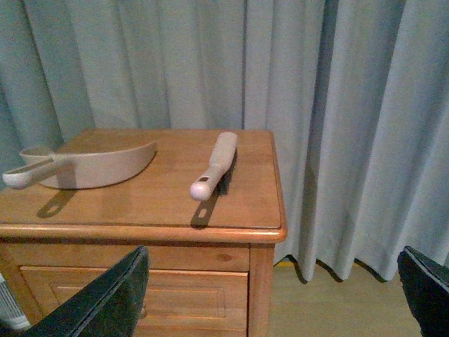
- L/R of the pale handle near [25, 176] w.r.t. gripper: left
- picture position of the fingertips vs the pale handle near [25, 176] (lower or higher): lower
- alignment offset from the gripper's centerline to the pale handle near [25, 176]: left 295 millimetres and down 115 millimetres
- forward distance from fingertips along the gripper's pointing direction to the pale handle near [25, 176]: 271 millimetres
